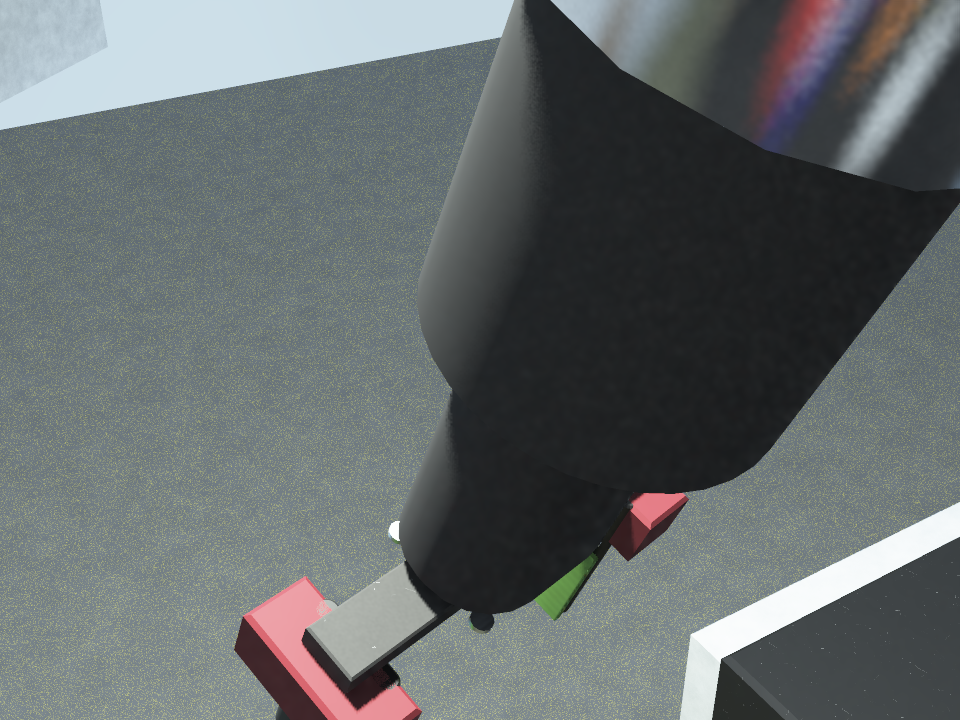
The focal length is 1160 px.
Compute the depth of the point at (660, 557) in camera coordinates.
approximately 2.00 metres

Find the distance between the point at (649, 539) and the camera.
approximately 0.27 metres

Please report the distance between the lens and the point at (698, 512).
approximately 2.10 metres

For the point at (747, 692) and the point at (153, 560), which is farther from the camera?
the point at (153, 560)

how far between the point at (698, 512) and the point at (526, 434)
approximately 1.99 metres

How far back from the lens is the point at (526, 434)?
approximately 0.17 metres

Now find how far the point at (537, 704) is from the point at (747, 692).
approximately 1.05 metres

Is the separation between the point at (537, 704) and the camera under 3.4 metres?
yep

